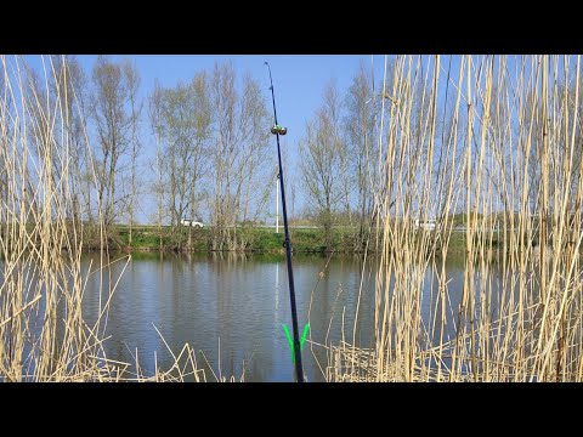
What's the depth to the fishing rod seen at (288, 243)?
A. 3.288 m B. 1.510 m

A

